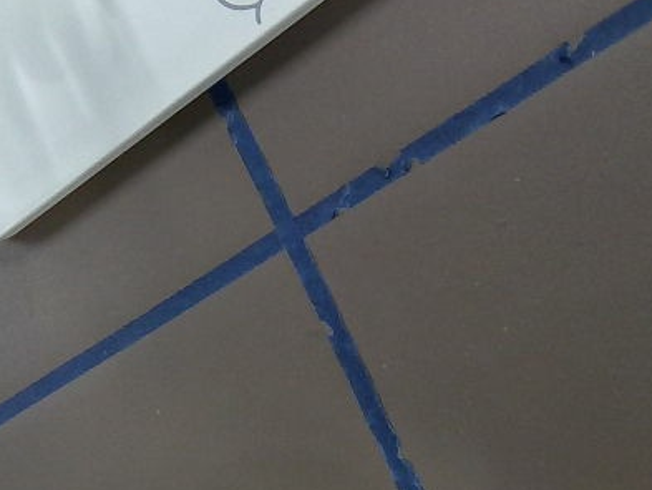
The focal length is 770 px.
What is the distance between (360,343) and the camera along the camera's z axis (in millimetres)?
314

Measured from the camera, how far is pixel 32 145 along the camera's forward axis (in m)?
0.393

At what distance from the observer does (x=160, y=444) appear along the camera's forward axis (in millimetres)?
352

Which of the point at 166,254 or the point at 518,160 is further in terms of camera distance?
the point at 166,254

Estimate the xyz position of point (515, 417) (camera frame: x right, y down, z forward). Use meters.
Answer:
(0.071, 0.065, 0.287)

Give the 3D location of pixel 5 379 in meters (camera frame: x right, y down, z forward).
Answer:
(-0.168, 0.070, 0.395)

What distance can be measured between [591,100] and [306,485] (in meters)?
0.190

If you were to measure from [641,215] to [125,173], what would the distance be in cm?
23.0

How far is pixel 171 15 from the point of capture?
36.1cm

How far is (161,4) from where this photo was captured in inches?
14.32

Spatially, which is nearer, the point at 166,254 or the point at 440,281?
the point at 440,281

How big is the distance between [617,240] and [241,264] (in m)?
0.155

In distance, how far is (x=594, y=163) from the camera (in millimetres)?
282

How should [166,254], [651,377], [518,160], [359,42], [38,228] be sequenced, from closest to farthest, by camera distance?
[651,377], [518,160], [359,42], [166,254], [38,228]

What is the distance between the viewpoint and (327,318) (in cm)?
32.1

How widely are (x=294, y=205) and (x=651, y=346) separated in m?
0.151

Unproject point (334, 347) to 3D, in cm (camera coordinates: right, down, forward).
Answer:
(0.3, 4.3, 31.9)

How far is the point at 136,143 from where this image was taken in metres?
0.368

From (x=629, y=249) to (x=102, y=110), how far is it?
24.8 cm

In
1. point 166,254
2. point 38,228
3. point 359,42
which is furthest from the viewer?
point 38,228

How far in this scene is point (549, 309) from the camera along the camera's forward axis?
0.284 meters

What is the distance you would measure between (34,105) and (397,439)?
249mm

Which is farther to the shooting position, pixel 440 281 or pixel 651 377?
pixel 440 281
